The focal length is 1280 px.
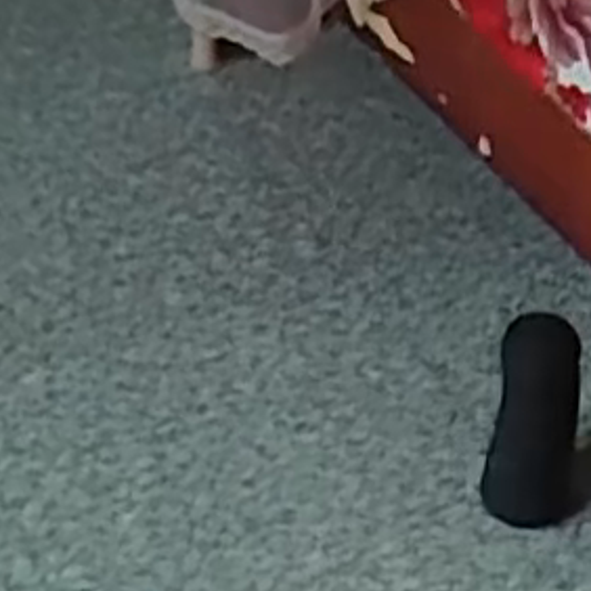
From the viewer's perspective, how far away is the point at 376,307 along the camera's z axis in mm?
1073

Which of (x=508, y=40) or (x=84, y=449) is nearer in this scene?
(x=508, y=40)

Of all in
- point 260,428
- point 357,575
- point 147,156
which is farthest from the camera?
point 147,156

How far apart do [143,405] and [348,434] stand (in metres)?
0.165

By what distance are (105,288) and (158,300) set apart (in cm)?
4.7

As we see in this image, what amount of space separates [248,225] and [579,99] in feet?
1.385

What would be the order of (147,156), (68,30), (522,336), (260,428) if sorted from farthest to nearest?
1. (68,30)
2. (147,156)
3. (260,428)
4. (522,336)

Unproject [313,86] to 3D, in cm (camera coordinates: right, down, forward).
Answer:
(1.8, -20.5, 126.6)

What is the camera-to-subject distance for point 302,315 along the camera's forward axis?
1.067m

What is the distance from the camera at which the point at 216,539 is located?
36.28 inches

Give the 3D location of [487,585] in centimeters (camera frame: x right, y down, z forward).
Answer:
(13.5, 20.4, 89.0)

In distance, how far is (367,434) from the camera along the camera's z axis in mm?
984

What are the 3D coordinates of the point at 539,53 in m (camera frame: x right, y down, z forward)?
(0.152, -0.151, 0.799)

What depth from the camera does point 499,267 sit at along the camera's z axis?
1112 mm

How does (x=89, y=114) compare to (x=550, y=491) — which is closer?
(x=550, y=491)

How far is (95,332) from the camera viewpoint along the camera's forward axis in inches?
41.91

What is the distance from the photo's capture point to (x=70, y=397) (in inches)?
40.12

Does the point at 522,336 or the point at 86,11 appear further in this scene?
the point at 86,11

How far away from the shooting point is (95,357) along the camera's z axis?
104.7 centimetres

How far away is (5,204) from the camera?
1.175m

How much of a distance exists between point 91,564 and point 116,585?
2.7 cm

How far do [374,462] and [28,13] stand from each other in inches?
27.26

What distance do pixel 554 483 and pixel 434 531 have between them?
0.304 ft
